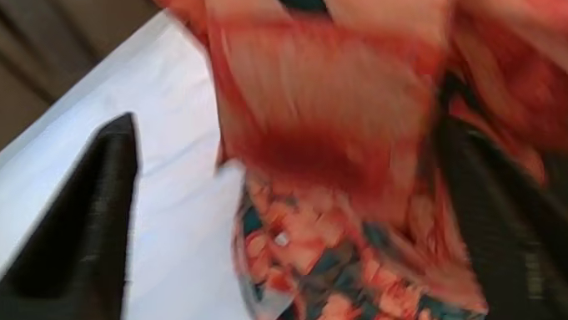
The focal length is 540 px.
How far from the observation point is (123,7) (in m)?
1.45

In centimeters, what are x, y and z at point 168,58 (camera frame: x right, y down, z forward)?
(-18.7, -16.3, 85.0)

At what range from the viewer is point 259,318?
0.67 metres

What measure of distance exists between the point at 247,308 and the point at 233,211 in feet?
0.43

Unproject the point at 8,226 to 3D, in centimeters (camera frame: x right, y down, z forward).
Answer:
(-42.1, 10.2, 79.2)

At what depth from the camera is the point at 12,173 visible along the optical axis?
0.82 metres

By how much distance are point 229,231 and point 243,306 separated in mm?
101

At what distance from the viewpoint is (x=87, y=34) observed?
1484mm

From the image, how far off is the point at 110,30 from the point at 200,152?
864mm

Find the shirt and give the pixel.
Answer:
(379, 98)

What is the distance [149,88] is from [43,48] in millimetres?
828

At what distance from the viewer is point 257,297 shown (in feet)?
2.23

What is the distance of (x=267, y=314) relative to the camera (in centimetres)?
67.0

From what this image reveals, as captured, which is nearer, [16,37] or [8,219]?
[8,219]

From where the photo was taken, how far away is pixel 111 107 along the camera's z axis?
83.1 cm

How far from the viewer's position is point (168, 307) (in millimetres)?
705

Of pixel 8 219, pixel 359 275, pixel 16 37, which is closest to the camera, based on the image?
pixel 359 275

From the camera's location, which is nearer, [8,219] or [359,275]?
[359,275]
